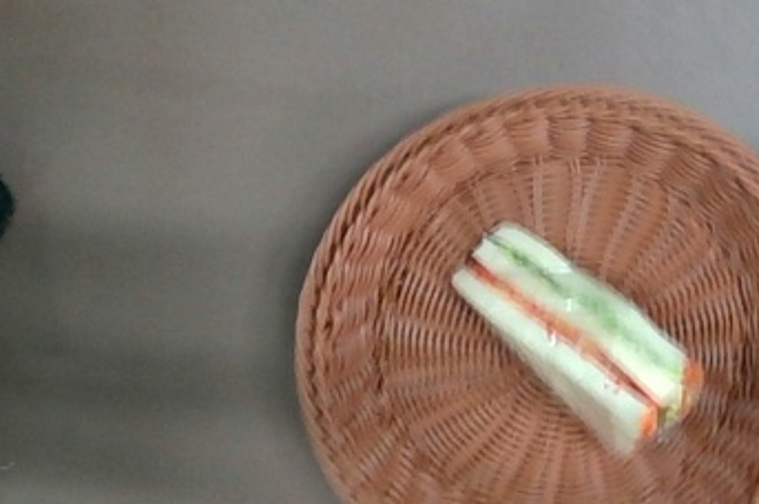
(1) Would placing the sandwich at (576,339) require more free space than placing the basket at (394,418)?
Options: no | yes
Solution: no
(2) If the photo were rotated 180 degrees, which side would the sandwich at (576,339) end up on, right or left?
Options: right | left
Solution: left
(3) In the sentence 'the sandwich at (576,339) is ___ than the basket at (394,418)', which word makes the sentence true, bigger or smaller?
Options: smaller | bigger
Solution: smaller
